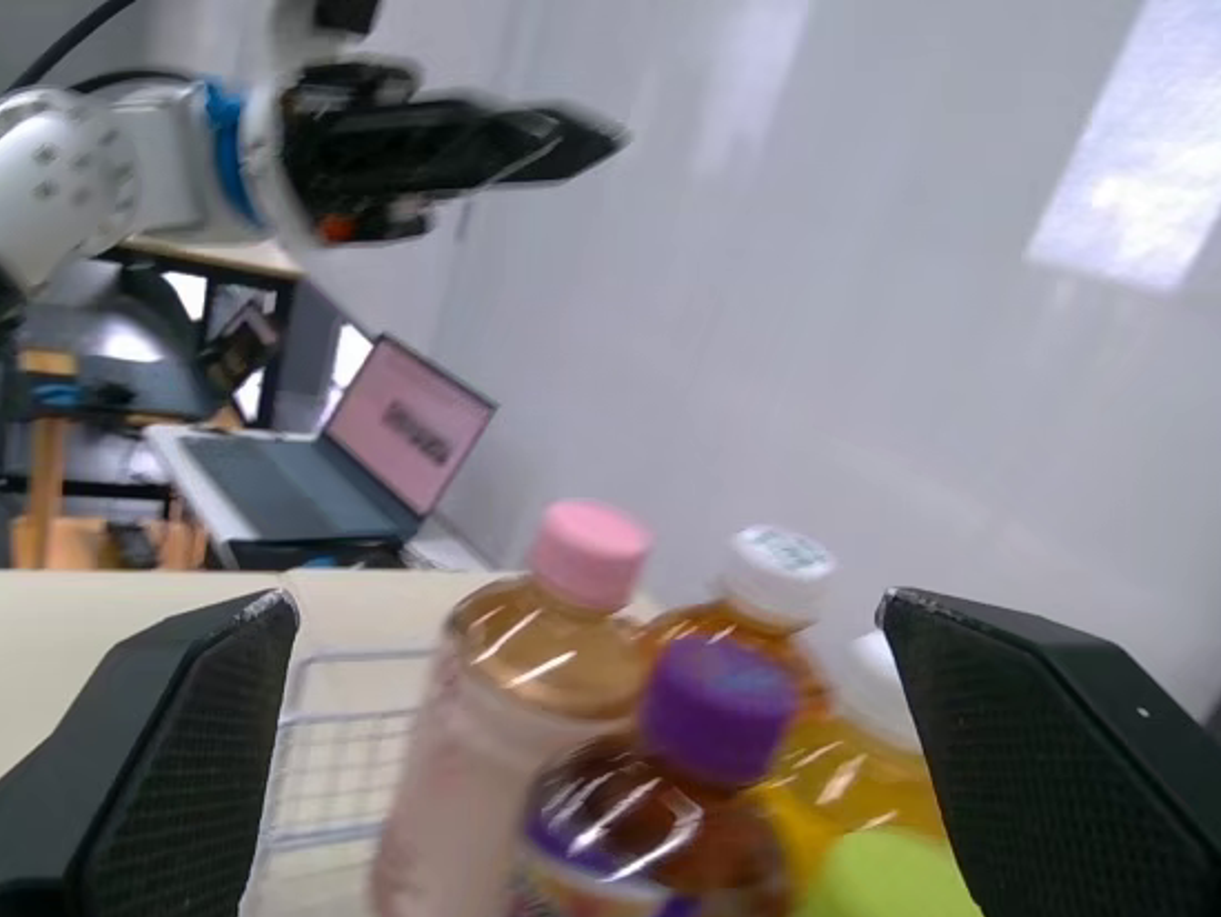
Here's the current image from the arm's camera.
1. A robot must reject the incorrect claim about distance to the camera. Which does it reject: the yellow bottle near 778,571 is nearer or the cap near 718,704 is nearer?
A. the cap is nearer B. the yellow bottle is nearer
B.
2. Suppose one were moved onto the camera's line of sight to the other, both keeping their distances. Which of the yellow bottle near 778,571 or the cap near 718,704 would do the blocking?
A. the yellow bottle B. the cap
B.
